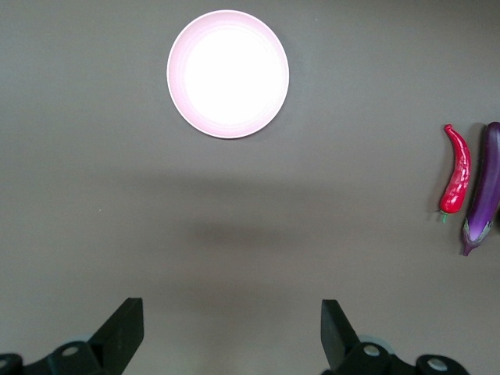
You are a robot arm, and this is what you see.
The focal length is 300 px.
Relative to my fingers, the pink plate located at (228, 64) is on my left.
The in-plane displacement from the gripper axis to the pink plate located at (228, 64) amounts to 1.2 in to the left and 9.5 in up.
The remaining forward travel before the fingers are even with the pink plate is 14.2 in.
